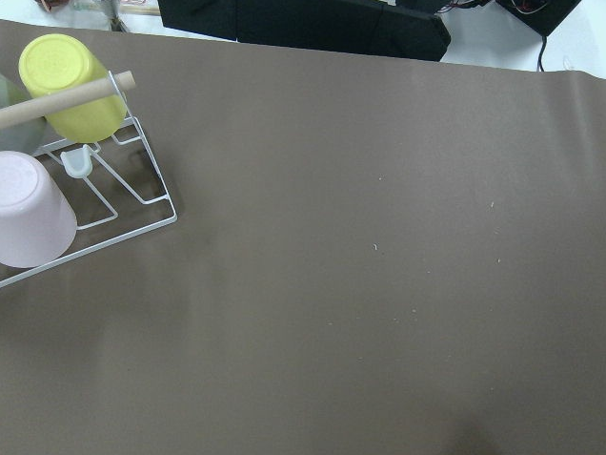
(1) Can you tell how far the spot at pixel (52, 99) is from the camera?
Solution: 330 millimetres, roughly.
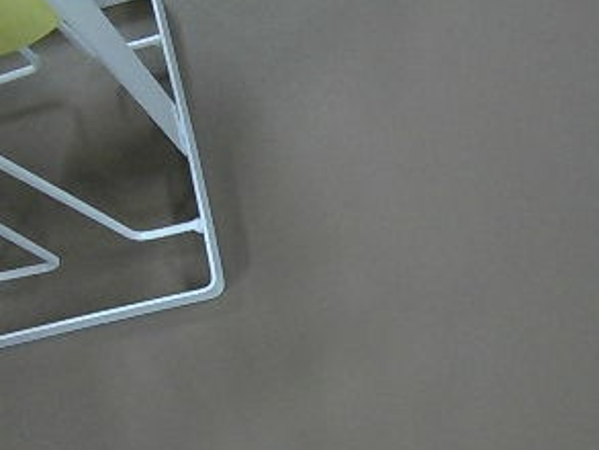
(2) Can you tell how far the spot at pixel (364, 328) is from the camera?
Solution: 368 millimetres, roughly.
